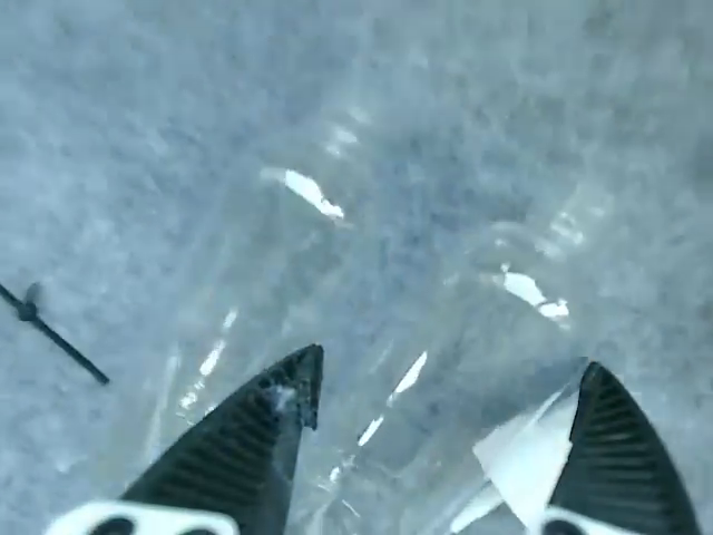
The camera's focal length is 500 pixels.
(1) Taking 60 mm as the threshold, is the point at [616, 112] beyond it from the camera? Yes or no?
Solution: yes
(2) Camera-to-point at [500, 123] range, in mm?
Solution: 135 mm
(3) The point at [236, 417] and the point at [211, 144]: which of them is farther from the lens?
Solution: the point at [211, 144]
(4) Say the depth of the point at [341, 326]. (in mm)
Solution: 145 mm
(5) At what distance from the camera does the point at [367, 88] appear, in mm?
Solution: 140 mm
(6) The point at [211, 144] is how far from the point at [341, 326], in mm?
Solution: 65 mm
